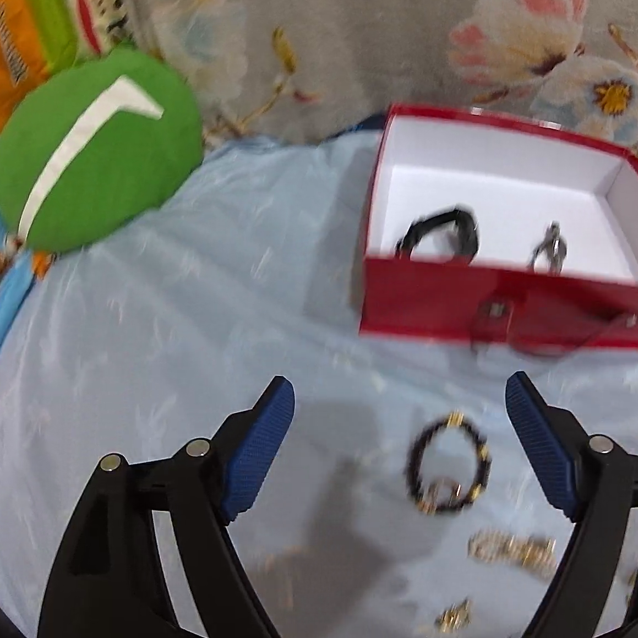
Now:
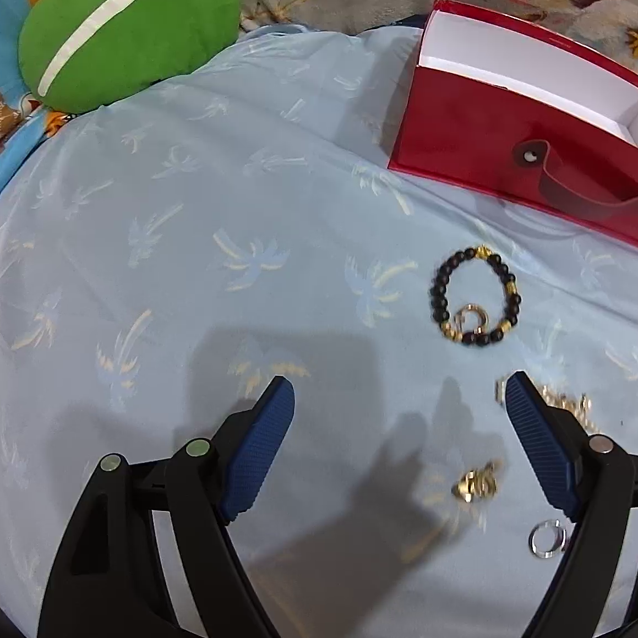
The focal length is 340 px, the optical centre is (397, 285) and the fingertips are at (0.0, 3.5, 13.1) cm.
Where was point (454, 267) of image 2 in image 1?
[427, 443]
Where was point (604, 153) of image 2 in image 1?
[575, 287]
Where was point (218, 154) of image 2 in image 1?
[198, 332]
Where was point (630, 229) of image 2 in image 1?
[611, 336]
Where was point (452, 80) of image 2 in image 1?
[407, 265]
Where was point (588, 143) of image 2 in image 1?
[555, 287]
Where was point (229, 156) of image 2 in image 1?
[208, 336]
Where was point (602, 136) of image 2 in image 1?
[569, 278]
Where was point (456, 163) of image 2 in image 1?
[426, 316]
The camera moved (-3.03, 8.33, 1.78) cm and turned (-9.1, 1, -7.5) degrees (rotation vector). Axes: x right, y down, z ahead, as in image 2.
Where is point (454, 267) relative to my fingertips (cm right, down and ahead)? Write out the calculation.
Match in image 1: (427, 443)
Lens distortion: too large to triangulate
Depth ≈ 20.5 cm
Right of the camera = (x - centre x) × depth / focal length = (454 - 397) × 20.5 / 340 = 3.4 cm
Down from the camera = (y - centre y) × depth / focal length = (267 - 285) × 20.5 / 340 = -1.1 cm
Offset = (right, down, depth) - fingertips = (3.4, -1.1, 20.5) - (0.0, 3.5, 13.1) = (3.4, -4.6, 7.4) cm
Between the fingers? no
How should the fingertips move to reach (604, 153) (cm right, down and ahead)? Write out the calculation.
Match in image 1: (575, 287)
Lens distortion: too large to triangulate
Depth ≈ 20.1 cm
Right of the camera ≈ 15.1 cm
Down from the camera ≈ -9.6 cm
Offset = (right, down, depth) - fingertips = (15.1, -9.6, 20.1) - (0.0, 3.5, 13.1) = (15.1, -13.1, 7.0) cm
Between the fingers? no
